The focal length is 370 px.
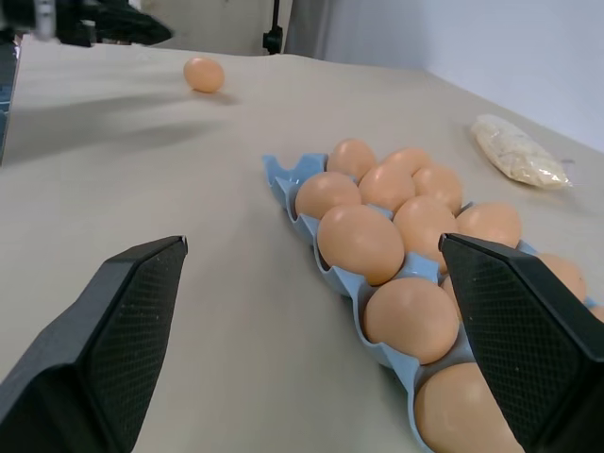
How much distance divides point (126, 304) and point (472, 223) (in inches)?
9.23

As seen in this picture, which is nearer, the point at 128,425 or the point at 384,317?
the point at 128,425

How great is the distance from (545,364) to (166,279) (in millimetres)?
78

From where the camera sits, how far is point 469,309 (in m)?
0.089

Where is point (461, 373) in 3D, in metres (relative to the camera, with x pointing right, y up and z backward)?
(0.069, -0.062, -0.154)

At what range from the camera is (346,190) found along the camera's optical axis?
23.8 centimetres

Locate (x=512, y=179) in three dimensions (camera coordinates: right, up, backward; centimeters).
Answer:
(25.7, 5.4, -44.1)

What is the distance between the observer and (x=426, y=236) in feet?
0.731

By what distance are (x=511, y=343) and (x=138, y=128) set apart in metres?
0.358

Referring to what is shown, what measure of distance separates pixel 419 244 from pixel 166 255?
0.168 m

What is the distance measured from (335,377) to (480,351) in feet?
0.355

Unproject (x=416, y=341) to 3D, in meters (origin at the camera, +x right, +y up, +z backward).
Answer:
(0.054, -0.052, -0.167)

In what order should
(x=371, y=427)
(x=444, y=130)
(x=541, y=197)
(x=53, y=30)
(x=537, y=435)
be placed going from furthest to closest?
(x=444, y=130), (x=541, y=197), (x=53, y=30), (x=371, y=427), (x=537, y=435)

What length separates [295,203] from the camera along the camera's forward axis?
0.248 metres

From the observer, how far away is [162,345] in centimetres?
8.4

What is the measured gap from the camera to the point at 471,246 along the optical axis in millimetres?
89

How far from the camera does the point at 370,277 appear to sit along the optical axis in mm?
200

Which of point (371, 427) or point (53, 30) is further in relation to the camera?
point (53, 30)

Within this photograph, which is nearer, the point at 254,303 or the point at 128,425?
the point at 128,425

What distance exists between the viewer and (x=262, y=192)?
30.2cm

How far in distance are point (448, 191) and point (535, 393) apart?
0.232 meters

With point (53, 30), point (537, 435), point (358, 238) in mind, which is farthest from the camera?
point (53, 30)

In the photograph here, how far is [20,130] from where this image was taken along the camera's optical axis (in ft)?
1.010
